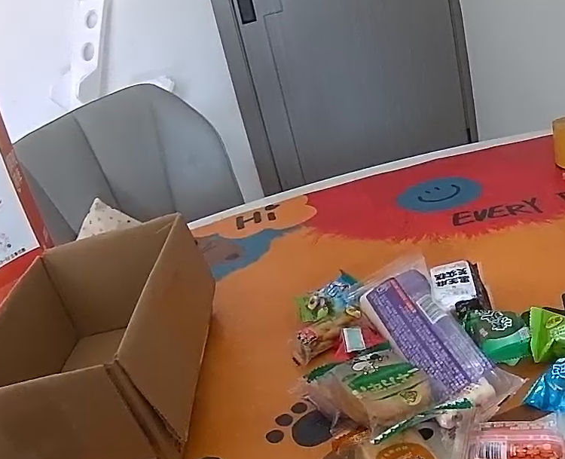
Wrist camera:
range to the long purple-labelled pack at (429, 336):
13.2in.
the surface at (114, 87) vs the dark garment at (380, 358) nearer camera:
Not in view.
